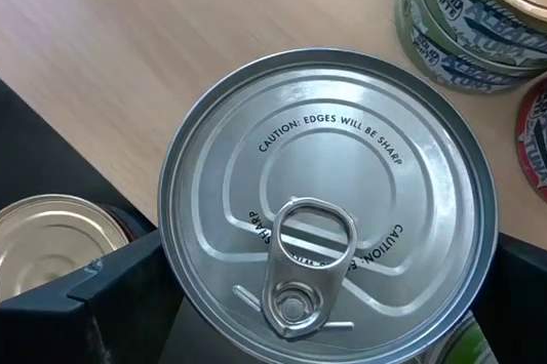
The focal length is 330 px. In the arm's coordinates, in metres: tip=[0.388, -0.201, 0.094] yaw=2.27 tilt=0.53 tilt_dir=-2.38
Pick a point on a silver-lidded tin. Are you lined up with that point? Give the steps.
Silver-lidded tin: pixel (328, 195)
Where the gripper would land: (329, 236)
Gap right in the image ≈ -0.002 m
Gap up in the image ≈ 0.011 m
Image right, in the arm's axes = (cos(yaw), sin(yaw)) = (cos(2.27), sin(2.27)) = (-0.644, 0.765)
Image up, in the arm's axes = (-sin(yaw), cos(yaw)) = (-0.765, -0.644)
Move = gap right × image right + gap up × image up = -0.002 × (-0.644, 0.765) + 0.011 × (-0.765, -0.644) = (-0.007, -0.009) m
New position = tip + move = (0.388, -0.201) + (-0.007, -0.009) = (0.381, -0.210) m
Length of the move = √((-0.007)² + (-0.009)²) = 0.011 m
Lined up (within 0.02 m)? 0.011 < 0.02, so yes
